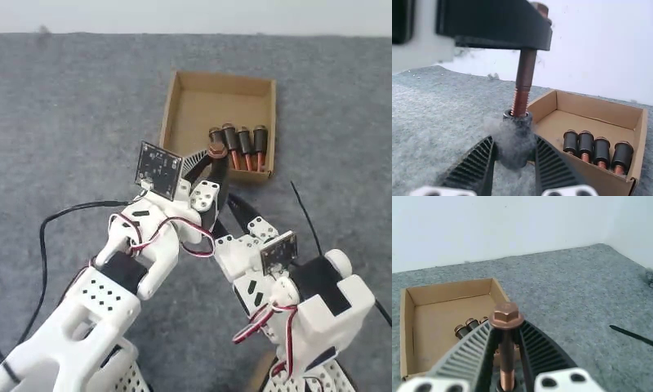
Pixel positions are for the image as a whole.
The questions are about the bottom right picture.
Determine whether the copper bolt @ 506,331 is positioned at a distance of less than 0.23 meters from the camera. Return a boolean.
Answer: True
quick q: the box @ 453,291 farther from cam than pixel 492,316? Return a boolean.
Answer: True
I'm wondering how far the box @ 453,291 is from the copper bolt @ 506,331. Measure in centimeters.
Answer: 23.7 centimeters.
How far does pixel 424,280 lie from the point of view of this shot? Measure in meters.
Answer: 0.360 meters.
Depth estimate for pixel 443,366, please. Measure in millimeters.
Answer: 81 millimeters.
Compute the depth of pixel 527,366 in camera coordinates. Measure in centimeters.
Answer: 8.3 centimeters.
